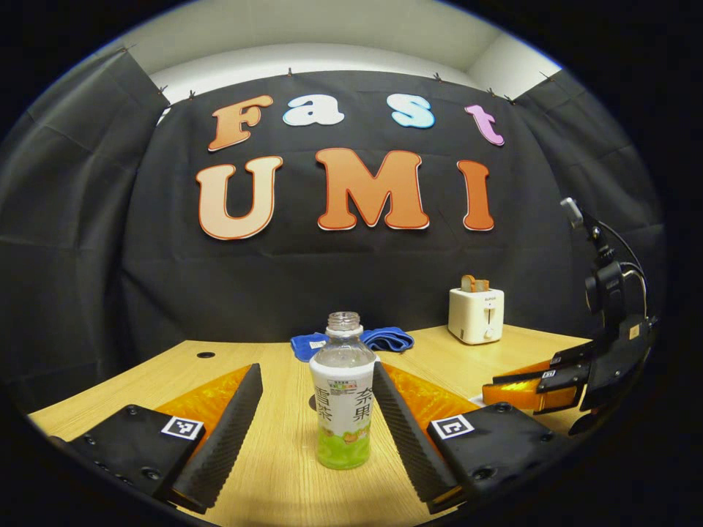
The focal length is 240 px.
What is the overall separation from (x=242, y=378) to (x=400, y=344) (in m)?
0.527

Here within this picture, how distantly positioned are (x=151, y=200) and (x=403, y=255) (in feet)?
2.958

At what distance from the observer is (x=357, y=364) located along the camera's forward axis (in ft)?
0.548

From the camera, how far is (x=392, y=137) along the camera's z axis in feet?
2.371

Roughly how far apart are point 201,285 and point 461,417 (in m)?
0.736

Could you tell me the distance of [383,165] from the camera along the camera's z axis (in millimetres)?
699

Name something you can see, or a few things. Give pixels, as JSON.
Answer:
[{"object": "wooden table", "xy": [280, 468]}, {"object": "uncapped water bottle", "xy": [343, 399]}]

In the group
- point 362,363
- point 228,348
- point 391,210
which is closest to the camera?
point 362,363

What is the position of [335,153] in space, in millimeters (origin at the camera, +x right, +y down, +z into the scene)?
(-41, -401, 675)

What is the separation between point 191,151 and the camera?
0.623 metres

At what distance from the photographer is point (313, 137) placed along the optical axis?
0.684 meters

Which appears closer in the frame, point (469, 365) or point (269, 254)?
point (469, 365)

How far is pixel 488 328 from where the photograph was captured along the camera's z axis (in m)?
0.535

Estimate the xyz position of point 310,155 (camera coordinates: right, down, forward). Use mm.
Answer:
(-121, -396, 672)

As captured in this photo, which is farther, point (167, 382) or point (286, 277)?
point (286, 277)

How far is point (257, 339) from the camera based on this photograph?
648 millimetres

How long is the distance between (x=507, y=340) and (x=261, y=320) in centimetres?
72.5

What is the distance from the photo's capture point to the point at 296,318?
66.6cm
